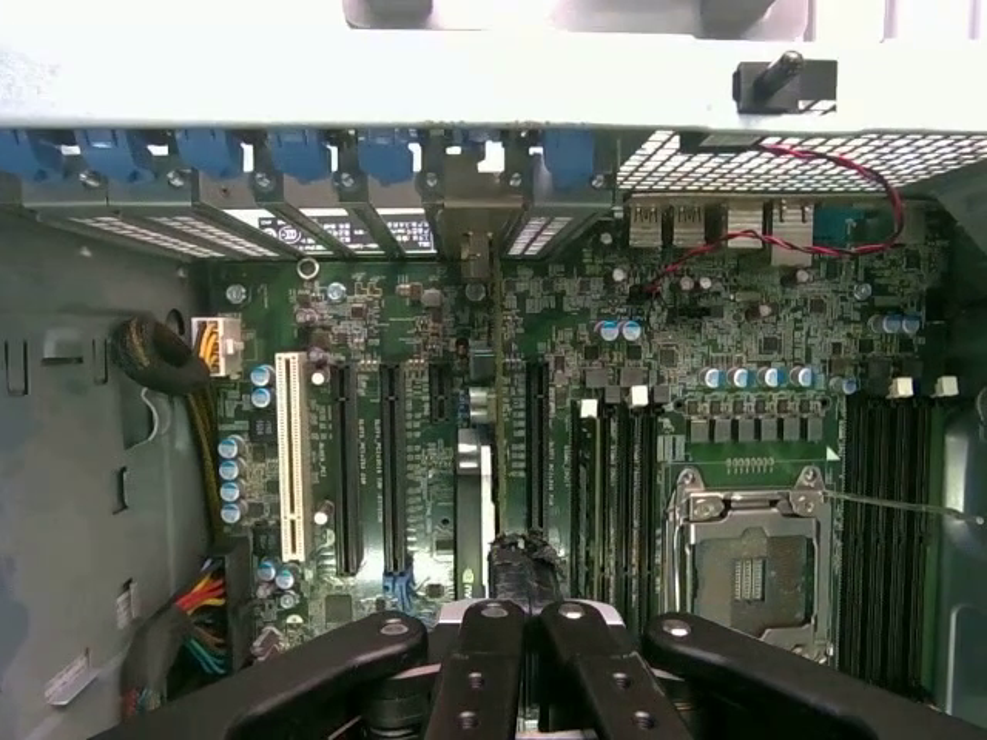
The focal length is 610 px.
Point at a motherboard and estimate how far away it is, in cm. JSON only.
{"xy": [605, 401], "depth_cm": 24.4}
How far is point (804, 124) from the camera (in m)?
0.111
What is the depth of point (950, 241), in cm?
26.6
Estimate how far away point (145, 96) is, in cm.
10.4
